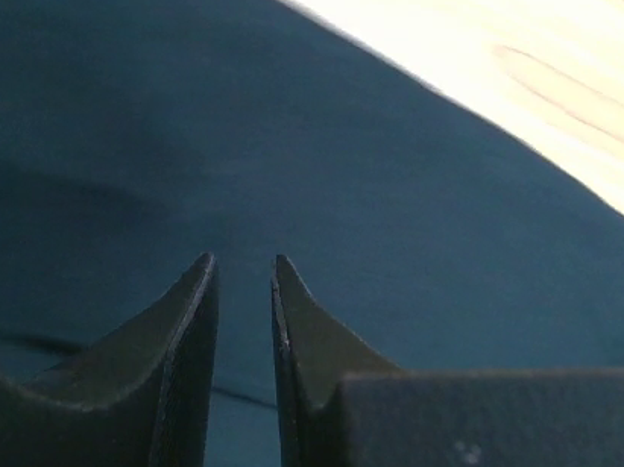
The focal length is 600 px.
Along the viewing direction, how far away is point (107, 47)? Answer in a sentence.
Seen from the camera, point (107, 47) lies at a depth of 15.4 cm.
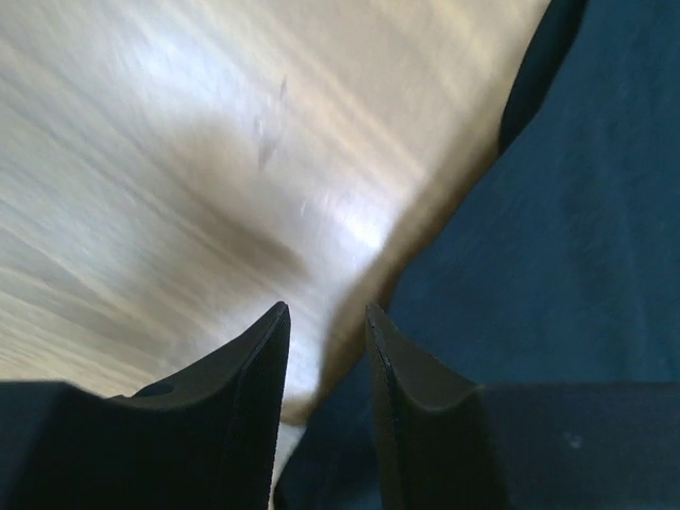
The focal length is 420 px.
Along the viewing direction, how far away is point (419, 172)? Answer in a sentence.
Seen from the camera, point (419, 172) lies at a depth of 18.5 cm.
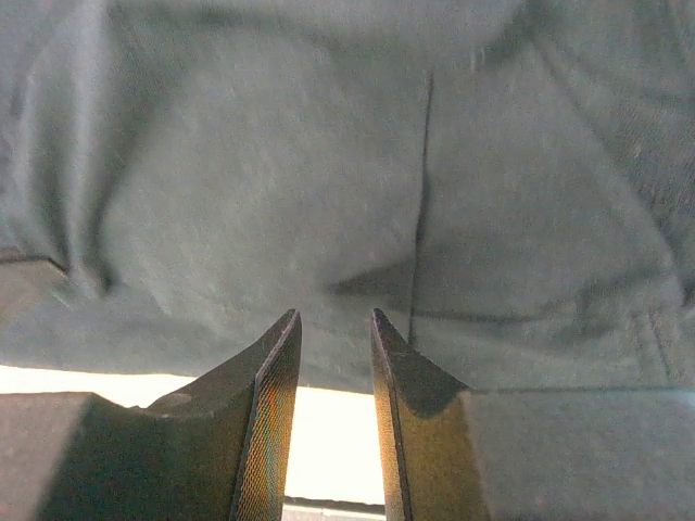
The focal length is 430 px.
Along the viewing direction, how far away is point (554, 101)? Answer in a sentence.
Seen from the camera, point (554, 101) lies at a depth of 11.7 cm.
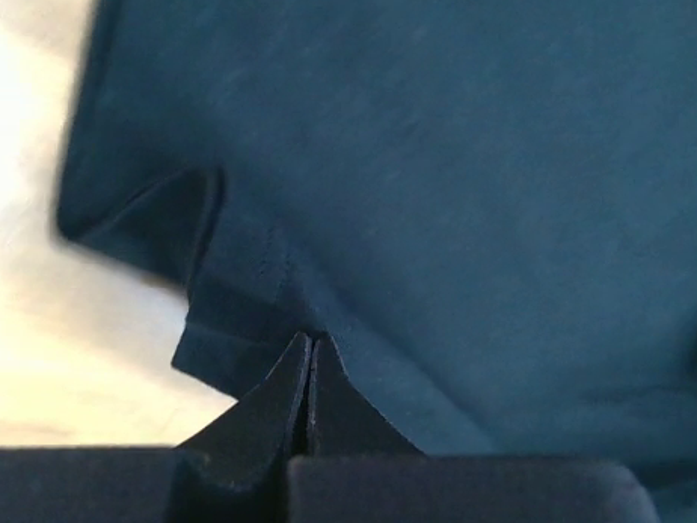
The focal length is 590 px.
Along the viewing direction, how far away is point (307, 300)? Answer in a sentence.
Seen from the camera, point (307, 300) lies at a depth of 20.2 cm.
